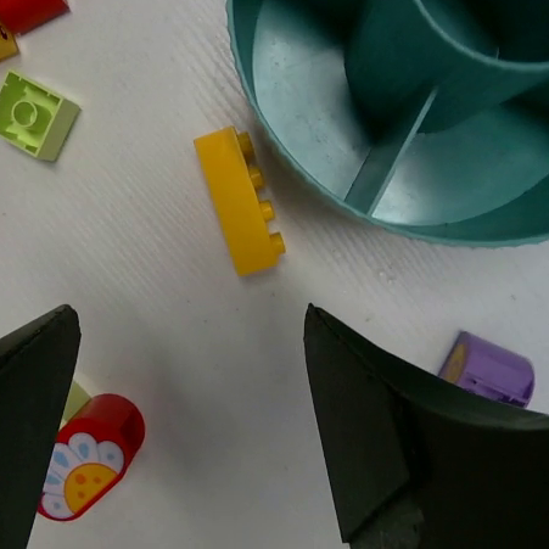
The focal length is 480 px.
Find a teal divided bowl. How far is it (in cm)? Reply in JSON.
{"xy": [427, 93], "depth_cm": 13.6}
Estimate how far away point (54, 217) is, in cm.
25.4
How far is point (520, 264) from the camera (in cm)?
22.4
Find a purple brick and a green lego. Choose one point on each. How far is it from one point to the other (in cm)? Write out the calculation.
Purple brick: at (491, 371), depth ≈ 21.2 cm
Green lego: at (33, 117), depth ≈ 22.9 cm
Gap across the image ≈ 24.3 cm
Depth gap = 22.9 − 21.2 = 1.7 cm
Total distance = √(gap across the image² + depth gap²) = √(24.3² + 1.7²) = 24.4 cm
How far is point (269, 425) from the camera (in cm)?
25.0
